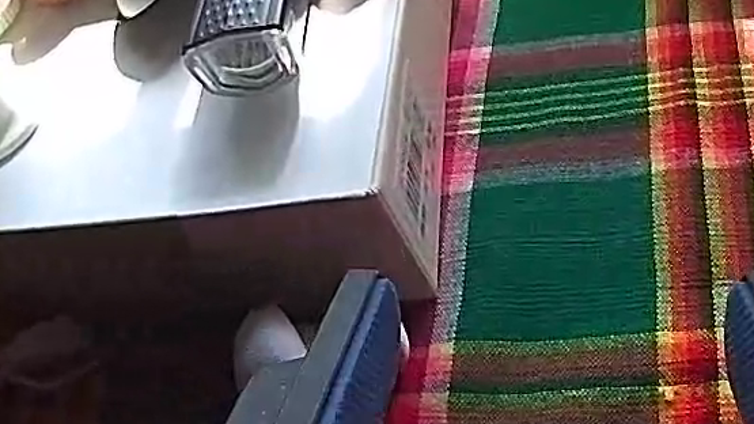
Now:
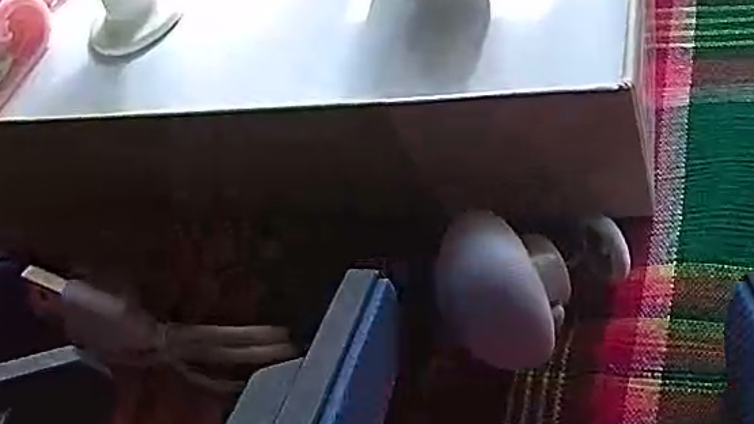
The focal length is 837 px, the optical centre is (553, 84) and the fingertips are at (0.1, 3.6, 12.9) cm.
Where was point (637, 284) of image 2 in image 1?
[420, 363]
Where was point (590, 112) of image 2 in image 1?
[348, 217]
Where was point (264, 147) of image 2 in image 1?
[103, 258]
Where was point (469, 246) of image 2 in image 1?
[256, 342]
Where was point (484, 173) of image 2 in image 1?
[283, 273]
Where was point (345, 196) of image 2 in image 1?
[170, 297]
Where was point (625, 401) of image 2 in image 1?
out of view
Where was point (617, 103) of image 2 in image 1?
[377, 207]
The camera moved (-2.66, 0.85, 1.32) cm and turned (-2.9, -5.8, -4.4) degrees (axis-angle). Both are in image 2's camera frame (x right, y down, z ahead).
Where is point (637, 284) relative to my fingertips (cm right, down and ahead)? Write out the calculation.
In image 1: (420, 363)
Lens distortion: small
Corrected for the turn = (420, 363) rotated by (2.9, 5.8, 4.4) degrees = (488, 306)
Disparity in x = 488 − 637 = -149 px
Pixels from centre = 488 − 553 = -65 px
Depth = (focal length × move right − pixels from centre × move ahead) / disparity = (837 × (-2.66) − (-65) × 1.32) / (-149) = (-2226.42 − (-85.8)) / (-149) = -2140.62 / (-149) = 14.4 cm
Right of the camera = (x − centre x) × depth / focal length = (637 − 553) × 14.4 / 837 = 1.4 cm
Down from the camera = (y − centre y) × depth / focal length = (284 − 84) × 14.4 / 837 = 3.4 cm
From the fingertips = (right, down, depth) − fingertips = (1.4, 3.4, 14.4) − (0.1, 3.6, 12.9) = (1.3, -0.2, 1.5) cm
Would closing now pinch that exact spot? maybe
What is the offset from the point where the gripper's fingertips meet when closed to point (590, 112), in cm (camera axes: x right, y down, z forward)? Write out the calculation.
In image 1: (348, 217)
Lens distortion: small
Corrected for the turn = (348, 217) rotated by (2.9, 5.8, 4.4) degrees = (429, 159)
Disparity in x = 429 − 590 = -161 px
Pixels from centre = 429 − 553 = -124 px
Depth = (focal length × move right − pixels from centre × move ahead) / disparity = (837 × (-2.66) − (-124) × 1.32) / (-161) = (-2226.42 − (-163.68)) / (-161) = -2062.74 / (-161) = 12.8 cm
Right of the camera = (x − centre x) × depth / focal length = (590 − 553) × 12.8 / 837 = 0.6 cm
Down from the camera = (y − centre y) × depth / focal length = (112 − 84) × 12.8 / 837 = 0.4 cm
From the fingertips = (right, down, depth) − fingertips = (0.6, 0.4, 12.8) − (0.1, 3.6, 12.9) = (0.5, -3.2, -0.1) cm
Would closing now pinch that exact spot? no
